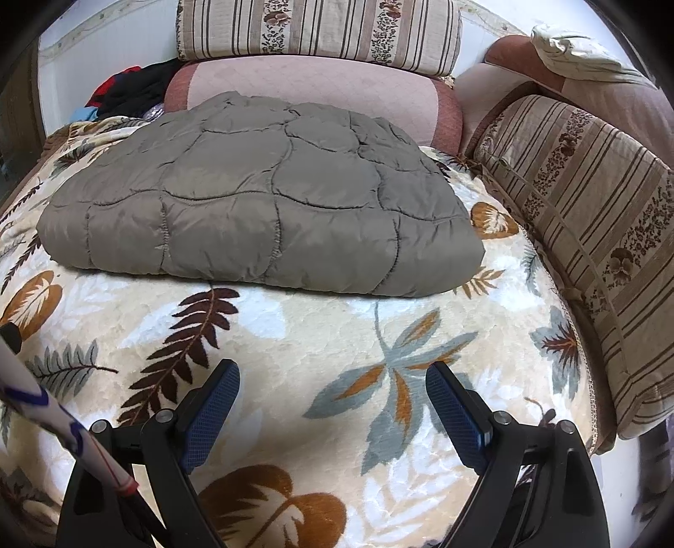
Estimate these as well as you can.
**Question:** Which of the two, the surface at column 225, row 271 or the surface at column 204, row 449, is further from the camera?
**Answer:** the surface at column 225, row 271

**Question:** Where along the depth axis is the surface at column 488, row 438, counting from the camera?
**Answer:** roughly 2.4 inches

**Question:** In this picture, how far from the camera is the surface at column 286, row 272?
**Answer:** roughly 8.3 inches

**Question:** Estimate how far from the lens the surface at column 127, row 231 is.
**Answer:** roughly 6.7 inches

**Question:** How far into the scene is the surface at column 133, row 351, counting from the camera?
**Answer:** roughly 6.9 inches

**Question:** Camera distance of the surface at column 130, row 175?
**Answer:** roughly 6.7 inches

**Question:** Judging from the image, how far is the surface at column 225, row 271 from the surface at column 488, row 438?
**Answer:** roughly 8.2 inches

